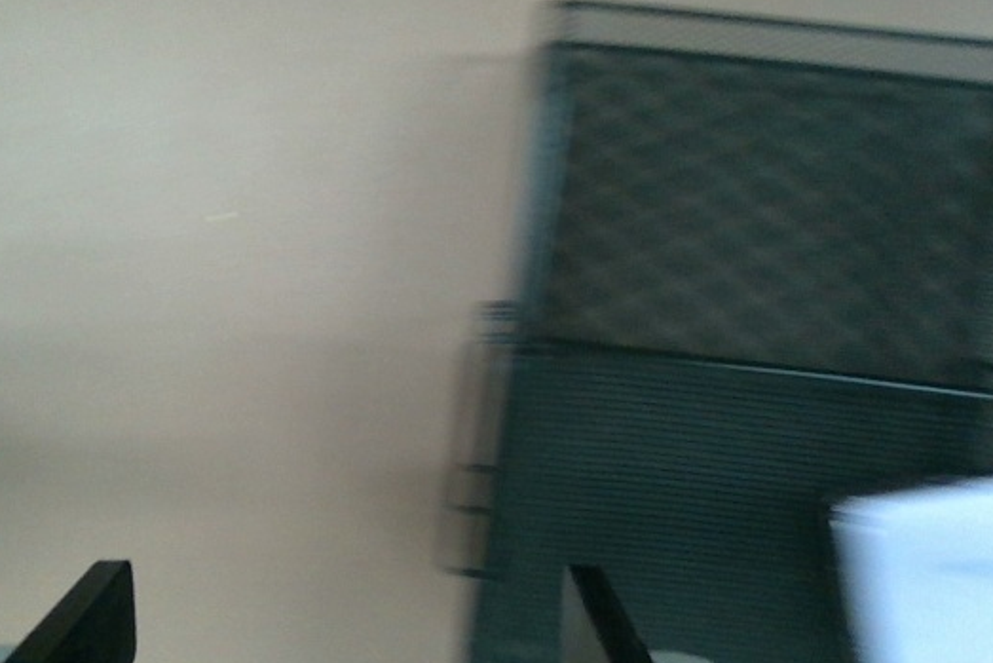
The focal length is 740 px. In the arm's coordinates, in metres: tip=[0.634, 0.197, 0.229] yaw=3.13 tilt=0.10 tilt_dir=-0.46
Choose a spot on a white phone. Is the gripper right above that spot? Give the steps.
White phone: at (927, 599)
Going straight down, the gripper lands at: (419, 395)
Offset right in the picture ≈ 0.182 m
Offset up in the picture ≈ -0.046 m
Picture right, in the arm's axes = (cos(yaw), sin(yaw)) = (cos(3.13), sin(3.13)) = (-1.000, 0.012)
Picture up, in the arm's axes = (-sin(yaw), cos(yaw)) = (-0.012, -1.000)
Move = offset right × picture right + offset up × picture up = 0.182 × (-1.000, 0.012) + (-0.046) × (-0.012, -1.000) = (-0.181, 0.048) m
Goal = tip + move = (0.634, 0.197) + (-0.181, 0.048) = (0.453, 0.245) m
Distance to move = √((-0.181)² + 0.048²) = 0.187 m
Lined up (within 0.02 m)? 0.187 ≥ 0.02, so no
